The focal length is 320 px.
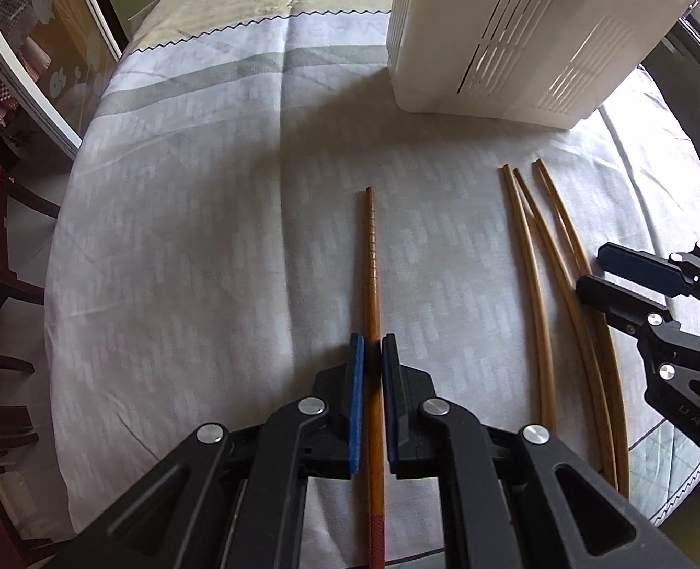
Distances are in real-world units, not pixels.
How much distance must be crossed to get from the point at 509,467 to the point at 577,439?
104mm

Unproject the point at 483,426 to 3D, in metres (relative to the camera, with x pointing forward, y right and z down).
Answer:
(0.075, 0.035, 0.038)

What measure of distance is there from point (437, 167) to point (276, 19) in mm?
177

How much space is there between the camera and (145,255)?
0.447 ft

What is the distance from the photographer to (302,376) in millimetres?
129

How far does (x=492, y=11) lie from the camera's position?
0.281 feet

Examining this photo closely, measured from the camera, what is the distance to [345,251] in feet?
0.462

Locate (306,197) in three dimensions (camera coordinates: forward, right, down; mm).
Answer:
(146, -21, -40)

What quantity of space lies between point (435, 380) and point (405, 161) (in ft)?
0.347

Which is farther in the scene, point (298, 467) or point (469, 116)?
point (469, 116)

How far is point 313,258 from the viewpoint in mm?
140

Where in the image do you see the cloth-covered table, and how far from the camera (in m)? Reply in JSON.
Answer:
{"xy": [175, 216], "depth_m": 0.141}

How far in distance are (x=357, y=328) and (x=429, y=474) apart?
7.3cm

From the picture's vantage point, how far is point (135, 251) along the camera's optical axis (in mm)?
136

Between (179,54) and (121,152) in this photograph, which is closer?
(121,152)

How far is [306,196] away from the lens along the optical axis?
14.6 centimetres

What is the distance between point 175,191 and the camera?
5.68 inches

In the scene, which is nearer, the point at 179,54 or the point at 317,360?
the point at 317,360
